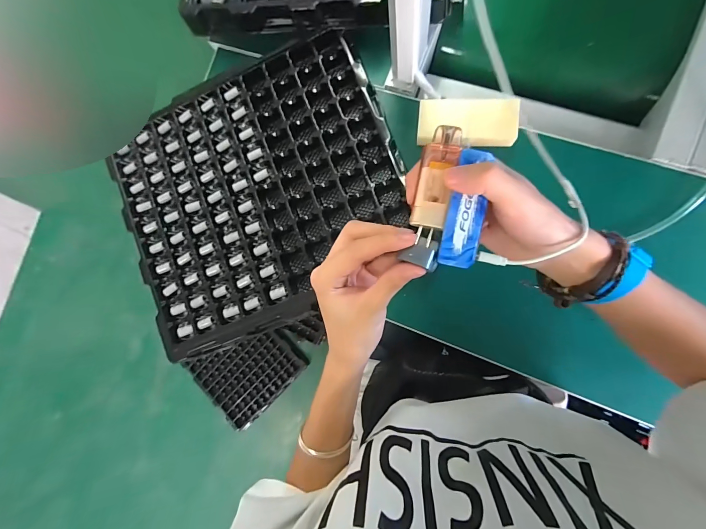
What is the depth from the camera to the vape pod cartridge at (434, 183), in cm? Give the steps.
Edge pixels: (448, 125), (424, 228)
True size parallel to the image plane ≈ 7.2 cm
Size in pixels = sqrt((448 - 424)^2 + (228 - 125)^2) = 106 px
Focal length ≈ 320 px
Depth = focal length * true size / size in pixels = 320 * 7.2 / 106 = 21.7 cm
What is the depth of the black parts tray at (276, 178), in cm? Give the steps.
Edge pixels: (136, 246), (392, 141)
True size parallel to the image plane ≈ 38.2 cm
Size in pixels = sqrt((392 - 136)^2 + (246 - 141)^2) = 277 px
Depth = focal length * true size / size in pixels = 320 * 38.2 / 277 = 44.1 cm
